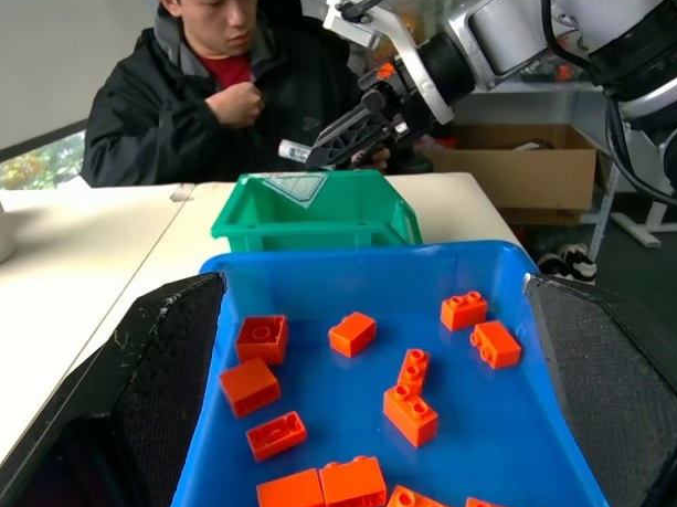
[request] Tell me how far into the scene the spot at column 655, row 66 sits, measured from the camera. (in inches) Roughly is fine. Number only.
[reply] 10
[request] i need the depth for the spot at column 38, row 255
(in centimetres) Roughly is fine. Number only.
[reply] 47
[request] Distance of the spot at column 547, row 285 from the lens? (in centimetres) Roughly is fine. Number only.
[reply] 9
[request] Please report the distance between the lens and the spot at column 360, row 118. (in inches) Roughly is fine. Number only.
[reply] 13
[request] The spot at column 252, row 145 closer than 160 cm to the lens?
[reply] Yes.
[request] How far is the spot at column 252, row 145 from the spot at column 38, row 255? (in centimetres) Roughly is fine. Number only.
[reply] 43
